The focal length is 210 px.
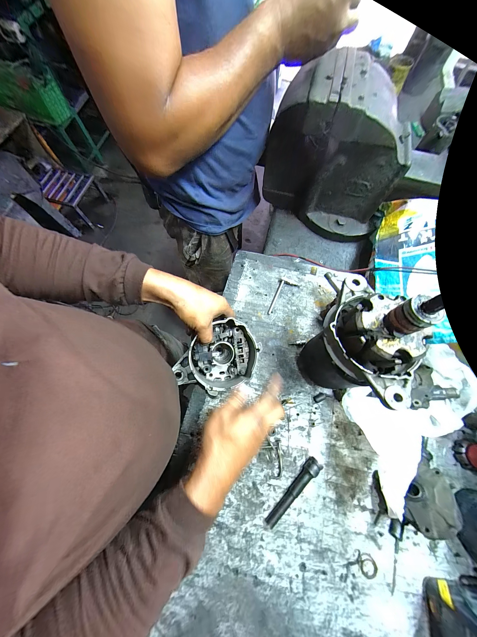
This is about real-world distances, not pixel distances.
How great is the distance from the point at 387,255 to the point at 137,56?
530 millimetres

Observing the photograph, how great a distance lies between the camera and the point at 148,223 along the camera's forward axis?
1.646 meters

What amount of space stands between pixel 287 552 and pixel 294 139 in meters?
0.764

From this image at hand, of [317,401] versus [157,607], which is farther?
[317,401]

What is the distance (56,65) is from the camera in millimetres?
1297

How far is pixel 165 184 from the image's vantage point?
18.34 inches

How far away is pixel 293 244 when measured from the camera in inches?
22.63

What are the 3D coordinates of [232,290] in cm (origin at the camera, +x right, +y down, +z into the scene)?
(-1.4, -6.8, 49.6)

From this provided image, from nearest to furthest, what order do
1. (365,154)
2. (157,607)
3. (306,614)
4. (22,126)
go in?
(157,607), (306,614), (365,154), (22,126)

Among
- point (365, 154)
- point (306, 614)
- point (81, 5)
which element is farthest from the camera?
point (365, 154)

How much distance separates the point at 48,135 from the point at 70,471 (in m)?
2.217

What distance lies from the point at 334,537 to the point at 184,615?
253mm

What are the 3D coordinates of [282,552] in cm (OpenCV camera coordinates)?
(7.1, 37.7, 33.2)

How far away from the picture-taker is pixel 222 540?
0.336 metres

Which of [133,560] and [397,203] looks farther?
[397,203]

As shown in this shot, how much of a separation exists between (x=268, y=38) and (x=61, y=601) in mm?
704

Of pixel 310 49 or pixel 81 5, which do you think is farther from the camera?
pixel 310 49

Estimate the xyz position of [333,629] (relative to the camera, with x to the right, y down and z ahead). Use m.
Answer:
(0.139, 0.456, 0.302)

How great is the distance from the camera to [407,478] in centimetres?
31.0

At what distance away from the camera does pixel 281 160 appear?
19.58 inches

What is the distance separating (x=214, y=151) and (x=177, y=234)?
0.271 m

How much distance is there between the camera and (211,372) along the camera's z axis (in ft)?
1.314

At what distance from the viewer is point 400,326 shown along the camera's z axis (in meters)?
0.233
